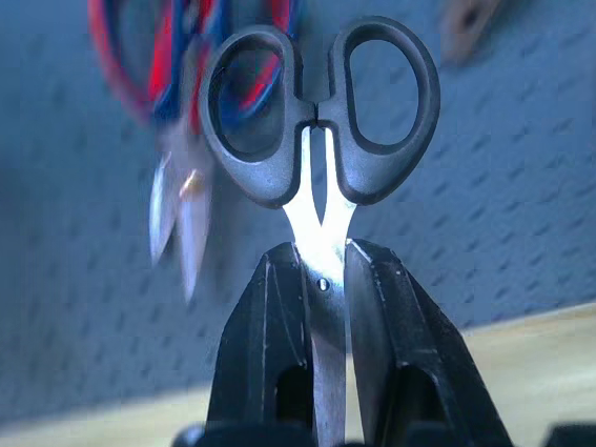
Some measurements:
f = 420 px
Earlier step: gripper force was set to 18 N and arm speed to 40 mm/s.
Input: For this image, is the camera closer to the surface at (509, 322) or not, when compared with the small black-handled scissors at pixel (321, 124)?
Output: nope
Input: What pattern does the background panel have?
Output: It has rows of small, dark, evenly spaced holes or marks.
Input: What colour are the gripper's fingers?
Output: Black
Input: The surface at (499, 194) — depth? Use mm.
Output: In this image, the depth of the surface at (499, 194) is roughly 267 mm.
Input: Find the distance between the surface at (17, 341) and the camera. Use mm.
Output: From the lens, the surface at (17, 341) is about 268 mm away.
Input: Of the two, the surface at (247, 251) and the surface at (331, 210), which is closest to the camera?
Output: Comparing how far the surface at (247, 251) and the surface at (331, 210) are from the camera, the nearer is the surface at (331, 210).
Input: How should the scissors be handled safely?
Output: Keep the blades closed and hand them over handles first.
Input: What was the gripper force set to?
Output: 18 N
